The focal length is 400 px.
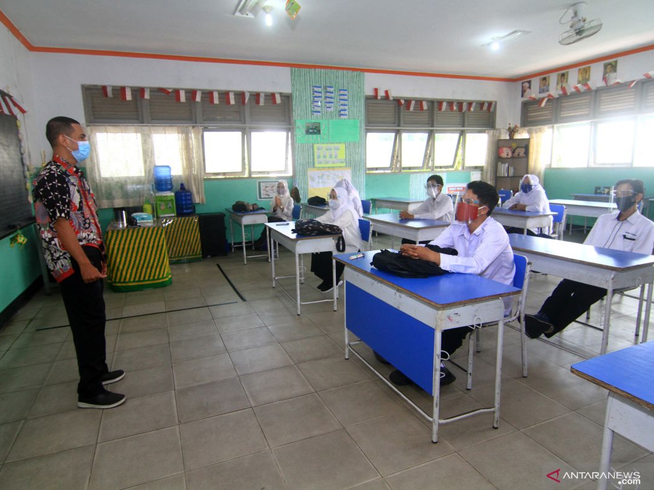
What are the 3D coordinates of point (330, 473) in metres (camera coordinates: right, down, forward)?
(0.02, 1.09, 1.88)

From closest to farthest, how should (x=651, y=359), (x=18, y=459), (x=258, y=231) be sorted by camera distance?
1. (x=651, y=359)
2. (x=18, y=459)
3. (x=258, y=231)

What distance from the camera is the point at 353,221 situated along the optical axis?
4463 mm

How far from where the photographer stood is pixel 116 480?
1862mm

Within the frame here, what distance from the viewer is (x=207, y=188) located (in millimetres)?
6898

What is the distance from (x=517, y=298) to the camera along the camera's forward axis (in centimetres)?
254

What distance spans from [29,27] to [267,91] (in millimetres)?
3380

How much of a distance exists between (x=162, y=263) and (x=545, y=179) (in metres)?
8.07

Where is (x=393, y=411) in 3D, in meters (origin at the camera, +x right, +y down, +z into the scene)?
(0.39, 0.99, 2.36)

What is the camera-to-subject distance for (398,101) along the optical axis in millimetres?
8219

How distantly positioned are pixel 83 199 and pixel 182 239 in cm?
412

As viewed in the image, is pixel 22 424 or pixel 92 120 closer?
pixel 22 424

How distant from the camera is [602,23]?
538 cm

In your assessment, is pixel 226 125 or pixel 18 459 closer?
pixel 18 459

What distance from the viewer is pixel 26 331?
3.65 meters

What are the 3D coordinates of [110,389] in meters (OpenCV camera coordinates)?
(-1.47, 0.98, 2.68)

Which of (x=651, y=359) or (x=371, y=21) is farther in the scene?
(x=371, y=21)

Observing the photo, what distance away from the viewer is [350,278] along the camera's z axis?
289cm

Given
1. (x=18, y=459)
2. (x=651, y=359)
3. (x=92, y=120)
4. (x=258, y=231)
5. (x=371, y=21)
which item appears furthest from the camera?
(x=258, y=231)

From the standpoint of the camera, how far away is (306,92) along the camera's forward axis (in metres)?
7.28

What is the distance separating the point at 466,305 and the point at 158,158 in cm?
593

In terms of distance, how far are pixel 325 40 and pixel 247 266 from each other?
140 inches

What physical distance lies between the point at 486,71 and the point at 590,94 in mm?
1998
